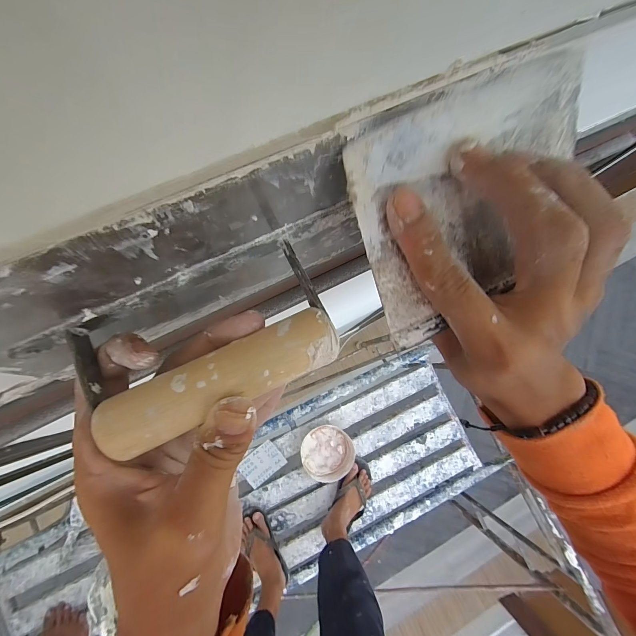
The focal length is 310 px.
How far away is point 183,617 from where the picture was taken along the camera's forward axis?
123 millimetres

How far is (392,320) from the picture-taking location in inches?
6.11

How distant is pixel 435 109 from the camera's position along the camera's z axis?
0.391ft

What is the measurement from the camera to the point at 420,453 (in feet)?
3.596

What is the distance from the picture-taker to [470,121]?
4.96 inches

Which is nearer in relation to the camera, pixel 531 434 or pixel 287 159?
pixel 287 159

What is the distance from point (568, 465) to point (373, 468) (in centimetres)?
97.4

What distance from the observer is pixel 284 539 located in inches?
40.05

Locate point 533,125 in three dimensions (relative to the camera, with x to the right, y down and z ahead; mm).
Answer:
(92, -83, 134)

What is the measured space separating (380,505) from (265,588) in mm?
422

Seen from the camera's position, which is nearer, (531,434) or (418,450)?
(531,434)

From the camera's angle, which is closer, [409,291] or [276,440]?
[409,291]

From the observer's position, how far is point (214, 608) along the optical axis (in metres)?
0.137

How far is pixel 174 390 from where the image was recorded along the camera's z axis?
126 millimetres

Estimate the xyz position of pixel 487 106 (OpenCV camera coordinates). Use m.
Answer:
(0.068, -0.085, 0.125)

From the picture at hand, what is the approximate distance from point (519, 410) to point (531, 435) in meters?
0.018

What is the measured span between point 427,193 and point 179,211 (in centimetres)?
10.0

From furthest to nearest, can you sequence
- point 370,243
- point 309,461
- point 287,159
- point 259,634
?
1. point 309,461
2. point 259,634
3. point 370,243
4. point 287,159

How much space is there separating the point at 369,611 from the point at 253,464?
1.735ft

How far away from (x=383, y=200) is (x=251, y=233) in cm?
6.0

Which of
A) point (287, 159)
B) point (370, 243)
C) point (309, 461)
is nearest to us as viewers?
point (287, 159)

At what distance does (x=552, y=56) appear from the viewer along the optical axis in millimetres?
123

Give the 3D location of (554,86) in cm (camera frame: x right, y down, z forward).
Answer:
(9.8, -9.6, 12.9)
